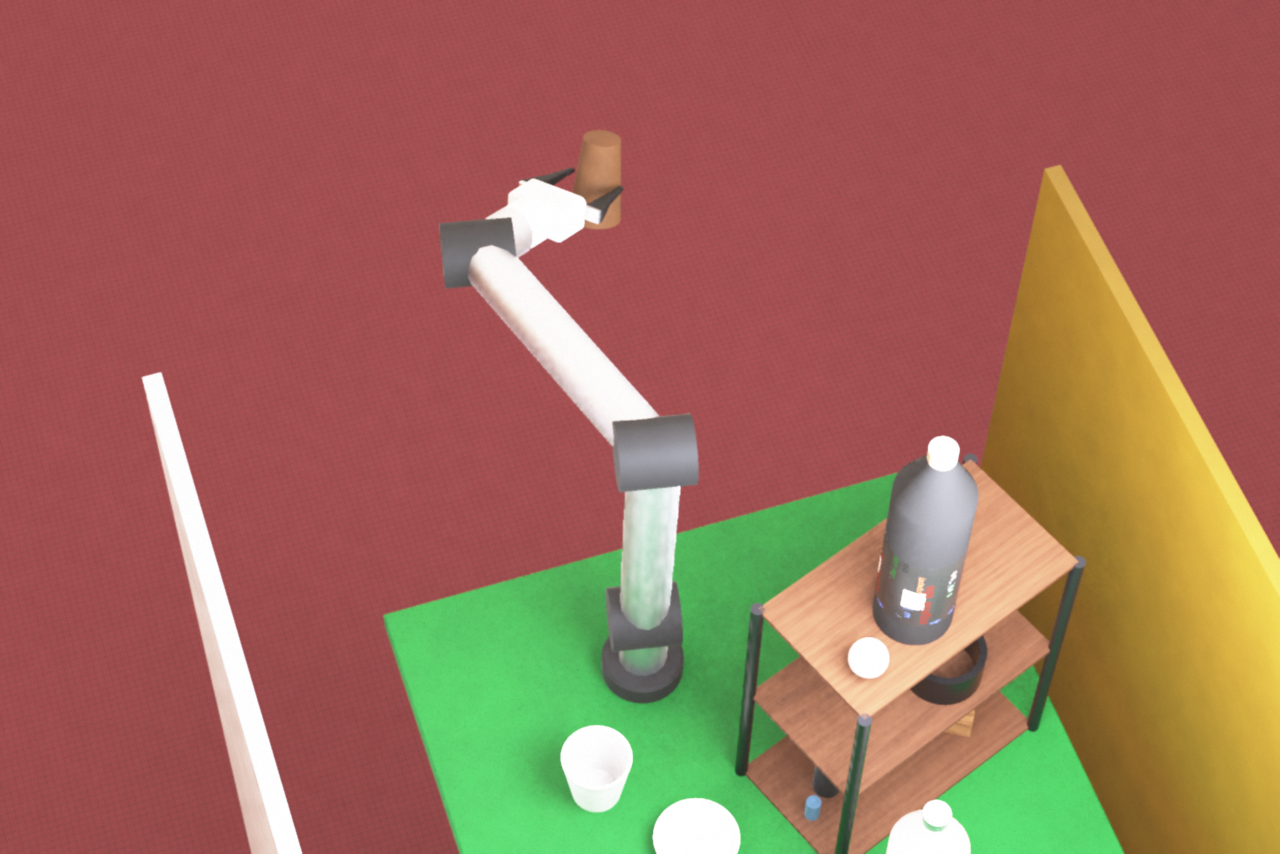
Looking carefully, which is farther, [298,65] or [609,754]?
[298,65]

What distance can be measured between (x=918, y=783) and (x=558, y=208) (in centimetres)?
80.9

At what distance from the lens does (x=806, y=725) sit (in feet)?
10.05

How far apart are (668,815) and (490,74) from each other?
225.6 cm

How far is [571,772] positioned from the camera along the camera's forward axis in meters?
3.20

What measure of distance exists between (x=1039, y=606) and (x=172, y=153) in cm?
216.7

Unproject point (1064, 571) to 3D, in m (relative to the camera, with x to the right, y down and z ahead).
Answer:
(0.466, 0.159, 2.968)

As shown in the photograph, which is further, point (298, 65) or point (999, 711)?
point (298, 65)

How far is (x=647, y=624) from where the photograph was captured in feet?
10.40

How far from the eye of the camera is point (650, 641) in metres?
3.19

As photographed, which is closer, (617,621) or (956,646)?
(956,646)

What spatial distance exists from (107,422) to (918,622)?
7.080 feet

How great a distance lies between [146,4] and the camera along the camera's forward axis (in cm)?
520.4

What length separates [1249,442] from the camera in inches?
183.44

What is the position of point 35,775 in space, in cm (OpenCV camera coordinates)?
(-95.2, 54.9, 425.5)

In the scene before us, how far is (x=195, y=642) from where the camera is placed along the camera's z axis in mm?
4398

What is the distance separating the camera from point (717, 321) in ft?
15.71

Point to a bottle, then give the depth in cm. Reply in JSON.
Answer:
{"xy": [925, 546], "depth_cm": 274.9}
